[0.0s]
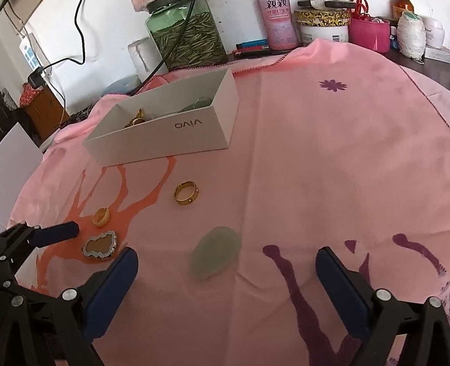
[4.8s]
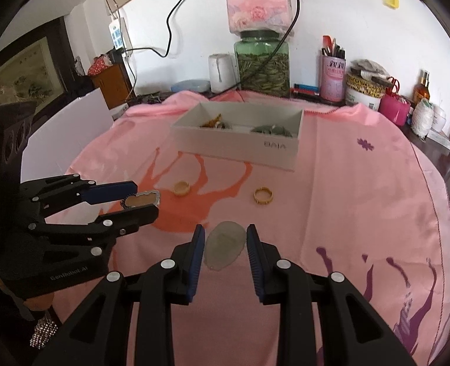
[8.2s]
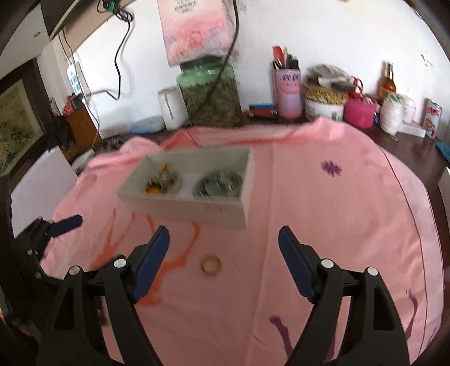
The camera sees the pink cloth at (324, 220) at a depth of 0.172 meters.
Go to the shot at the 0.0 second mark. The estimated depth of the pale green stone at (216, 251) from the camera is 0.135 meters.
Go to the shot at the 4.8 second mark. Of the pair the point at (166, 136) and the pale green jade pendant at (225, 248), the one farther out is the point at (166, 136).
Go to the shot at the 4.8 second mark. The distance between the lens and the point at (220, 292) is 0.132 meters.
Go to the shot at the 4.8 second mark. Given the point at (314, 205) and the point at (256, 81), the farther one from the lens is the point at (256, 81).
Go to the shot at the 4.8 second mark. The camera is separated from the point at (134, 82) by 0.621 meters.
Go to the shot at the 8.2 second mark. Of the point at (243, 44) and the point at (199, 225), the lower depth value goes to the point at (199, 225).
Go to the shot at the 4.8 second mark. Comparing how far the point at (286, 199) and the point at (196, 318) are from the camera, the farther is the point at (286, 199).
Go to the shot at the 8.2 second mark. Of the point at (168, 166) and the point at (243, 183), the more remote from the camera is the point at (168, 166).
